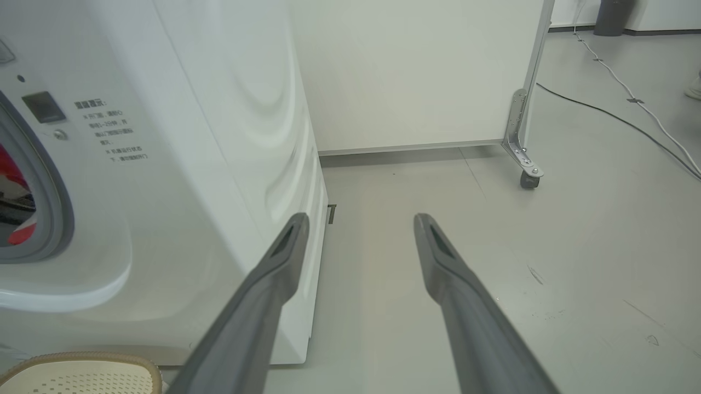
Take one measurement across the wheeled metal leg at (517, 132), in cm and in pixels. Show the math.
Physical size ≈ 25.8 cm
Endpoints: (511, 102), (528, 188)
Size in the image = sqrt((528 - 511)^2 + (188 - 102)^2) = 88 px
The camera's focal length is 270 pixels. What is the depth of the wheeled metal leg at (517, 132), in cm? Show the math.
Depth = focal length * physical size / size in the image = 270 * 25.8 / 88 = 79.2 cm
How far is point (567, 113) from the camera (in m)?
1.119
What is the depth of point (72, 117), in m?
0.172
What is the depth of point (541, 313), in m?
0.506
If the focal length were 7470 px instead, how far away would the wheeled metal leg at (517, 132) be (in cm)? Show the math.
Depth = focal length * physical size / size in the image = 7470 * 25.8 / 88 = 2190.1 cm
